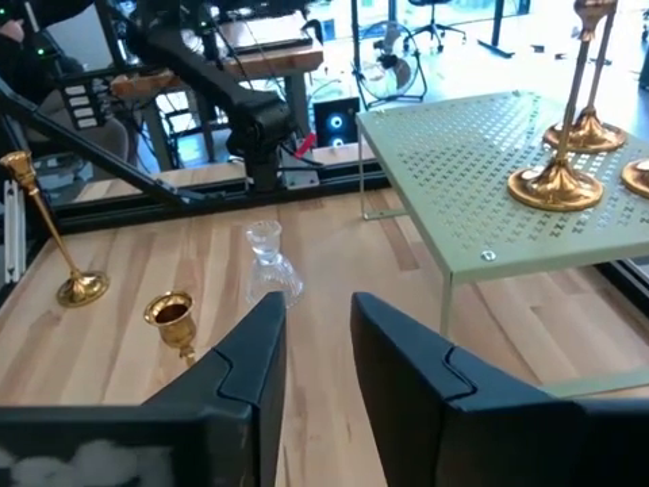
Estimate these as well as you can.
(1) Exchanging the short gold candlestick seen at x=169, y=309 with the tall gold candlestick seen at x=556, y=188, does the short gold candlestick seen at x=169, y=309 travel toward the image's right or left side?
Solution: Right.
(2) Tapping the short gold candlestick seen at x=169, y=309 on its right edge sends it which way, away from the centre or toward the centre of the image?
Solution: Away from the centre.
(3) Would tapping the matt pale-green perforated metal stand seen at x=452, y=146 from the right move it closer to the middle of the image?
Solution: Yes.
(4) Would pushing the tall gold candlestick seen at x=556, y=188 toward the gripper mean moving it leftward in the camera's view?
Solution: Yes.
